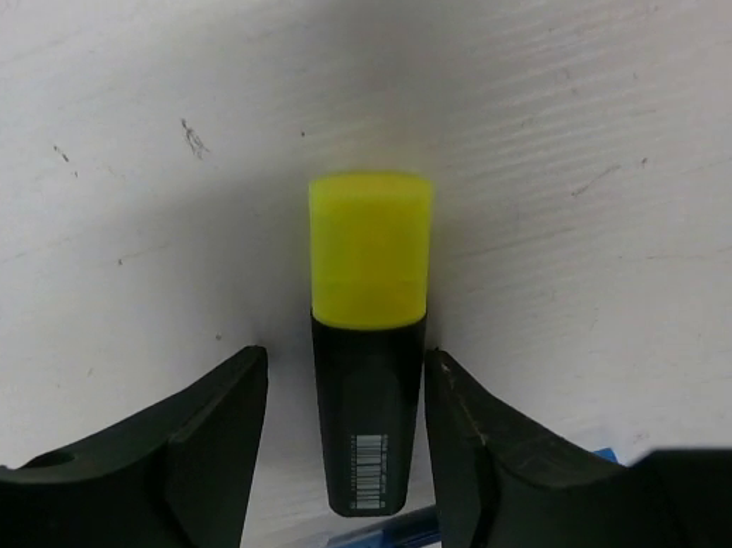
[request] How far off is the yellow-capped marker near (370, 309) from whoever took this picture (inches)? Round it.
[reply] 5 in
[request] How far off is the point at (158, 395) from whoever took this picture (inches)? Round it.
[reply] 6 in
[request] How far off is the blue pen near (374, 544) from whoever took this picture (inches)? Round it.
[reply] 7 in
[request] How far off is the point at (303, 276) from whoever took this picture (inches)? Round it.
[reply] 5 in
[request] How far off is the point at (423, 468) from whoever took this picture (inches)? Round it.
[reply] 7 in
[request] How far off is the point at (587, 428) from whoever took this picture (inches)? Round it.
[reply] 6 in
